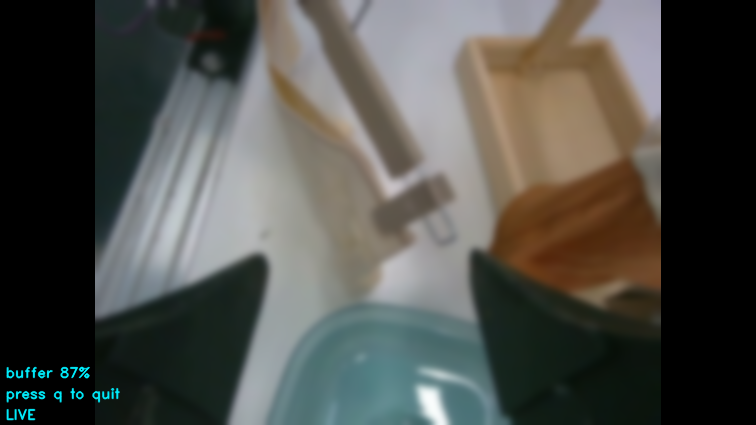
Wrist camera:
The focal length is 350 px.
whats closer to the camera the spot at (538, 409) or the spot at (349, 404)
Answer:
the spot at (538, 409)
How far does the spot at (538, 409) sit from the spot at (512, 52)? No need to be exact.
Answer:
54 cm
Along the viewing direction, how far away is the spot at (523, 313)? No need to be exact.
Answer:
9 cm
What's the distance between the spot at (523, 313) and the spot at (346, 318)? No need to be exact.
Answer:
24 cm
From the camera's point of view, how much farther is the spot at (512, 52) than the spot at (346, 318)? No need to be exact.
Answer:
20 cm
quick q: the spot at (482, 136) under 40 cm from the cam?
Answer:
no
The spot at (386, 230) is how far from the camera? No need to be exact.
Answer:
24 cm
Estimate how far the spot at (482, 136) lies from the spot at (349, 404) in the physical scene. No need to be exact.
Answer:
36 cm
